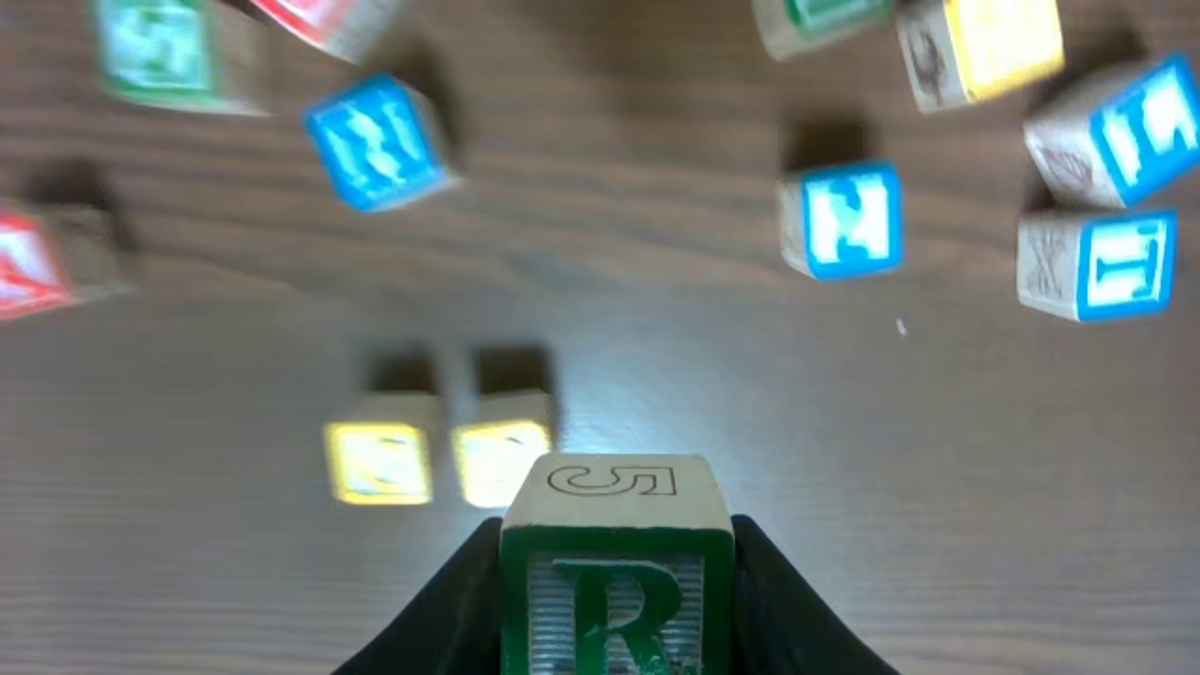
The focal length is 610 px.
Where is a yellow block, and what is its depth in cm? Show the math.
Location: (1005, 30)
Opposite edges: (955, 52), (1059, 28)
Size in the image = √((1059 − 955)² + (52 − 28)²) = 107 px
Physical size ≈ 3.0 cm
Distance = focal length × physical size ÷ size in the image = 610 × 3.0 ÷ 107 = 17.1 cm
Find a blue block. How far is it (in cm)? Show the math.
Location: (368, 128)
Opposite edges: (350, 90), (405, 201)
Size in the image = √((405 − 350)² + (201 − 90)²) = 124 px
Physical size ≈ 3.5 cm
Distance = focal length × physical size ÷ size in the image = 610 × 3.5 ÷ 124 = 17.2 cm
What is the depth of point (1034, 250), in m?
0.21
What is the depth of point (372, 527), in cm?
25.1
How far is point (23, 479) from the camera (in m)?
0.25
